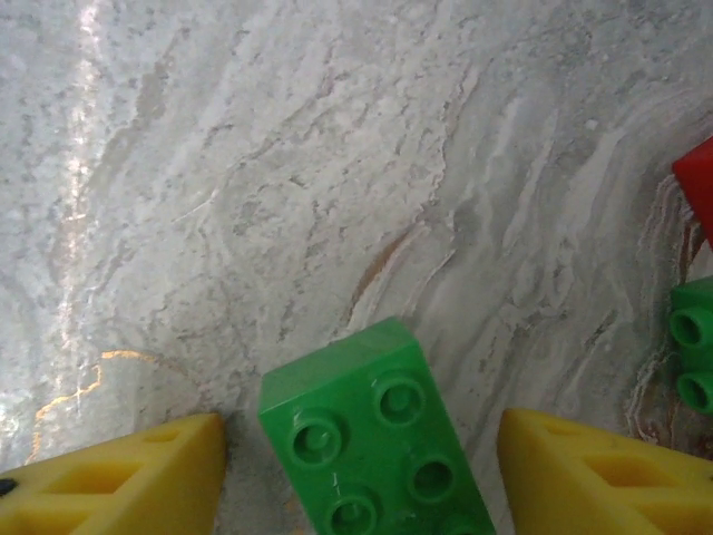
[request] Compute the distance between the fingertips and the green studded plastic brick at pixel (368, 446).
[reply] 1.6 centimeters
